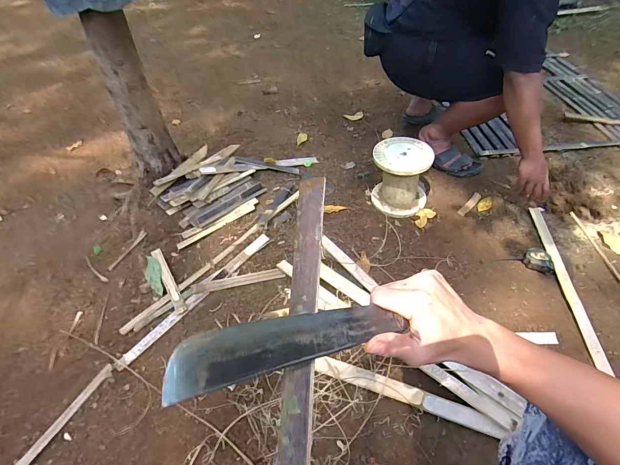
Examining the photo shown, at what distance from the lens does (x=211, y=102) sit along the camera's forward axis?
6.810ft

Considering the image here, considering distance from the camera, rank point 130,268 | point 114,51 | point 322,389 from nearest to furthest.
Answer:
1. point 322,389
2. point 114,51
3. point 130,268

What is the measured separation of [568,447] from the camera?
34.7 cm

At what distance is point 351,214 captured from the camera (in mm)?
1240

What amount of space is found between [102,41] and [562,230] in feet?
4.808

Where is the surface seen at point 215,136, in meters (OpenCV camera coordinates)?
(-0.413, -0.431, 1.653)

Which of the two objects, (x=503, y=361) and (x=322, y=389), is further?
(x=322, y=389)

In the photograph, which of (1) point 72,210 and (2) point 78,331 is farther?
(1) point 72,210

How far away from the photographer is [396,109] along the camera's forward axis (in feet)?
5.986

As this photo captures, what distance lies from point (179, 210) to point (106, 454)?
0.652 meters

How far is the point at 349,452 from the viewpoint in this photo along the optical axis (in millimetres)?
733

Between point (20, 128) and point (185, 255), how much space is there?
1595mm

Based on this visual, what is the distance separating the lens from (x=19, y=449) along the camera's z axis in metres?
0.846

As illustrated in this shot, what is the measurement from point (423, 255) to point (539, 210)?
468 millimetres

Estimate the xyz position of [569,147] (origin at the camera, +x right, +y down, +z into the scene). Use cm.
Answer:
(118.1, -38.5, 149.2)

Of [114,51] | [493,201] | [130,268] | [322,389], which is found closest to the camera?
[322,389]

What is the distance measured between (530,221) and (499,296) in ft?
1.229

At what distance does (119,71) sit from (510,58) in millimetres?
1094

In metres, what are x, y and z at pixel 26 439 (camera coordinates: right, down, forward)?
(-0.611, 0.453, 0.856)

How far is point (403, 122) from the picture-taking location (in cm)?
171.3

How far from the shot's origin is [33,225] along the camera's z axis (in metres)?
1.343

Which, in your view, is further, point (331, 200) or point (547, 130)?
point (547, 130)

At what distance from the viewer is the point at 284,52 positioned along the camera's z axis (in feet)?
8.773
